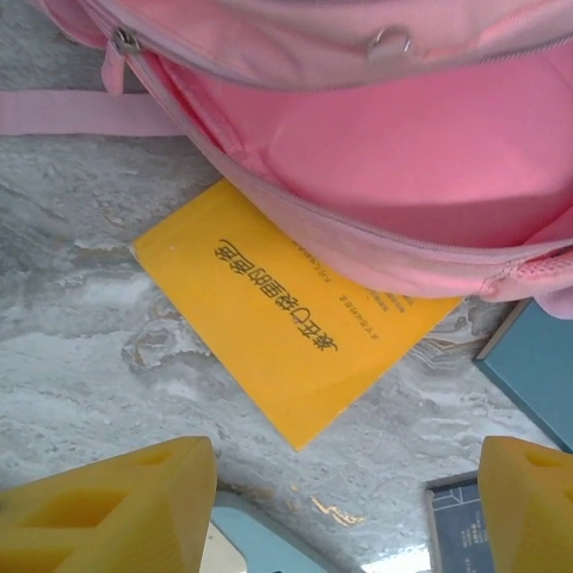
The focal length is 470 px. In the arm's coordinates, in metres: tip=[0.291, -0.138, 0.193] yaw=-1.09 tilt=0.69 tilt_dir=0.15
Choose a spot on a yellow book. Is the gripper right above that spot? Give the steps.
Yellow book: at (276, 322)
Spot straight below the gripper: (262, 408)
Gap right in the picture ≈ 0.006 m
Gap up in the picture ≈ 0.046 m
Picture right, in the arm's axes = (cos(yaw), sin(yaw)) = (cos(-1.09), sin(-1.09)) = (0.462, -0.887)
Picture up, in the arm's axes = (-sin(yaw), cos(yaw)) = (0.887, 0.462)
Move = gap right · picture right + gap up · picture up = 0.006 · (0.462, -0.887) + 0.046 · (0.887, 0.462) = (0.044, 0.016) m
Target = tip + move = (0.291, -0.138) + (0.044, 0.016) = (0.335, -0.122) m
Distance to move = √(0.044² + 0.016²) = 0.047 m
Lined up (within 0.02 m)? 0.047 ≥ 0.02, so no
